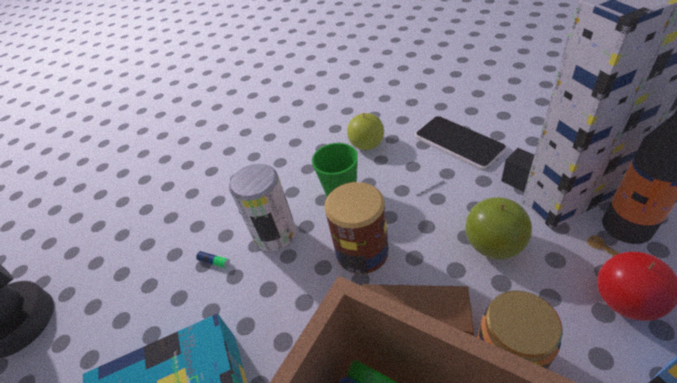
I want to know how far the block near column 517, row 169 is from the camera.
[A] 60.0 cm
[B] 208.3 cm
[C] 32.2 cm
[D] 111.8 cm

[A] 60.0 cm

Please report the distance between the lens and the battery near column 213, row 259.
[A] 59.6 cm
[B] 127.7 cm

[A] 59.6 cm

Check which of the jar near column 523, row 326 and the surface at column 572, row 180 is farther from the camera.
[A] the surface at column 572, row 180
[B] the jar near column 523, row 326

[A] the surface at column 572, row 180

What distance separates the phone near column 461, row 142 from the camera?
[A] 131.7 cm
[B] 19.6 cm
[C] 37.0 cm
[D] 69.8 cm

[D] 69.8 cm

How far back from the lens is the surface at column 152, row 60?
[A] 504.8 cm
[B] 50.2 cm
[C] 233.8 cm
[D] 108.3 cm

[D] 108.3 cm

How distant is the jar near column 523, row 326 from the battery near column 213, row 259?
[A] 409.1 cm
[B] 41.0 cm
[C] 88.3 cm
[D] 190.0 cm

[B] 41.0 cm

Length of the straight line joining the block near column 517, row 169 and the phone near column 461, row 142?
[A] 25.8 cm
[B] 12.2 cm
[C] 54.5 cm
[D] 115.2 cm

[B] 12.2 cm

